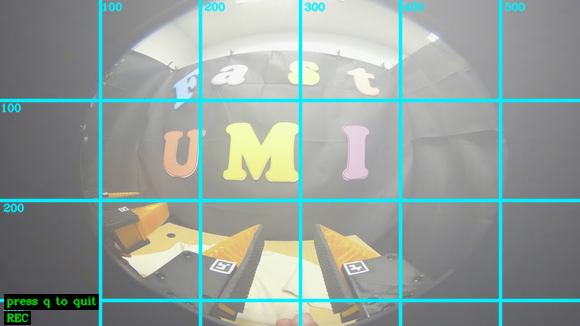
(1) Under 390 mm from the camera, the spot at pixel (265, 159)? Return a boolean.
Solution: False
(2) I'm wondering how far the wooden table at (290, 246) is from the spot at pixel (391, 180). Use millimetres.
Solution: 672 mm.
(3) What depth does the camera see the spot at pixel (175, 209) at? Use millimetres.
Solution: 626 mm.
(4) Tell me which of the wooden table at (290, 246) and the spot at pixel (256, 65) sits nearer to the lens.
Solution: The wooden table at (290, 246).
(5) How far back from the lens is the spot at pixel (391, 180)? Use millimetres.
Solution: 685 mm.
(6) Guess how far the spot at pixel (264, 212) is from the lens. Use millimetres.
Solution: 650 mm.
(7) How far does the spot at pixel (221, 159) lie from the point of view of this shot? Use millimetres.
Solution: 650 mm.
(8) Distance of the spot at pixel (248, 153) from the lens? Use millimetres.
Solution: 650 mm.
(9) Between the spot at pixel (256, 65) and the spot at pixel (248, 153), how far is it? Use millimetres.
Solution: 664 mm.
